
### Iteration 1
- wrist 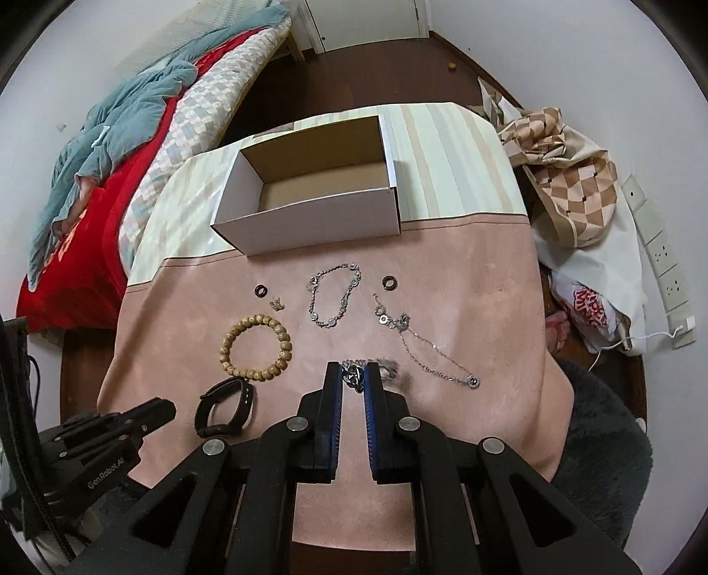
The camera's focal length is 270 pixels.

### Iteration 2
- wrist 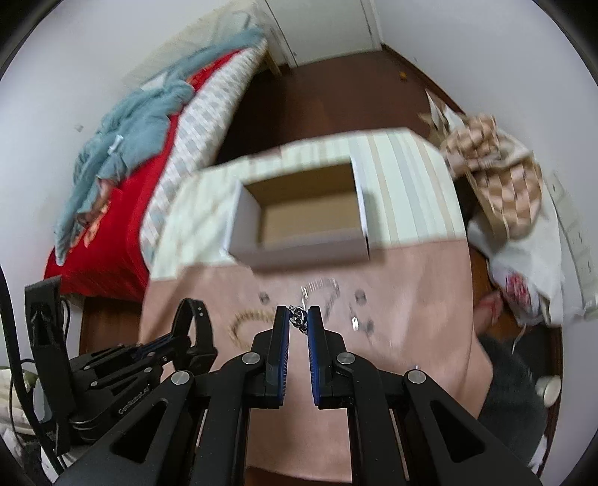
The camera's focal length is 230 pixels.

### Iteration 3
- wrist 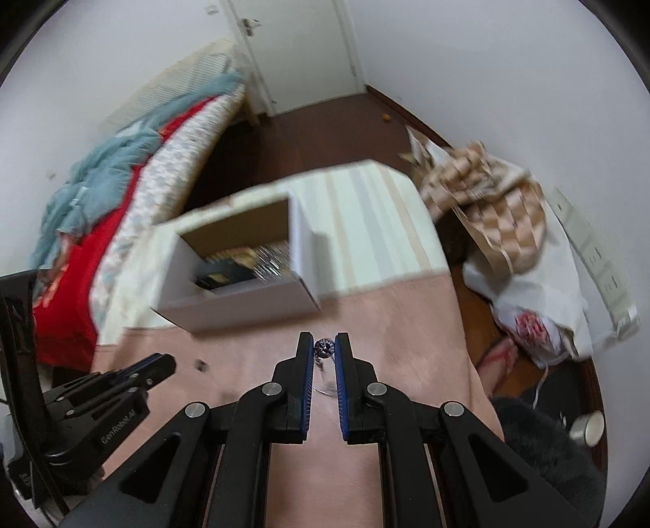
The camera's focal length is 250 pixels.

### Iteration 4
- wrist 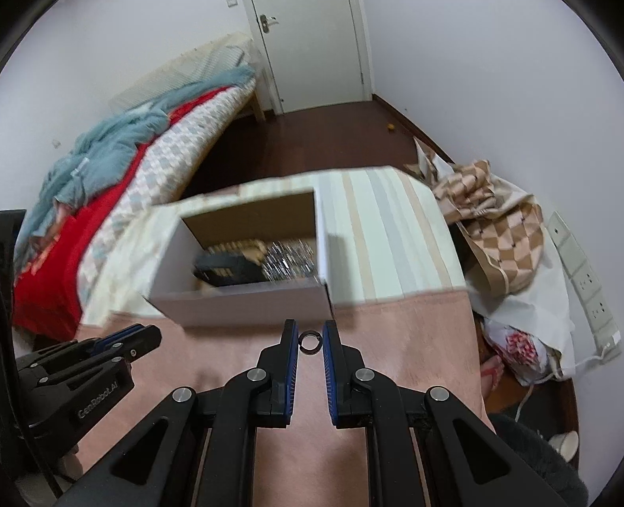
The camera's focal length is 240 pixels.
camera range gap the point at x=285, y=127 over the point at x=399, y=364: 1559 mm
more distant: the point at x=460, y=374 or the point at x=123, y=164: the point at x=123, y=164
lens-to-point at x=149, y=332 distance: 147 mm
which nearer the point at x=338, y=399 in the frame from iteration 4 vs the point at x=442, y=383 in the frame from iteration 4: the point at x=338, y=399 in the frame from iteration 4
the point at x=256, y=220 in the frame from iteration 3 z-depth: 299 mm
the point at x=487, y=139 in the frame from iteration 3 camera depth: 674 mm
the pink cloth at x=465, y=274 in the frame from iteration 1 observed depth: 237 mm
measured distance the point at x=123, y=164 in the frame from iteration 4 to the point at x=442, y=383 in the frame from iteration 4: 859 mm
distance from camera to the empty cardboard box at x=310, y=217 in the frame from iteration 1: 235 mm
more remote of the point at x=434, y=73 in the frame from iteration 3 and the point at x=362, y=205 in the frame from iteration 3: the point at x=434, y=73 in the frame from iteration 3
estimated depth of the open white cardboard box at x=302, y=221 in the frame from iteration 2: 353 mm
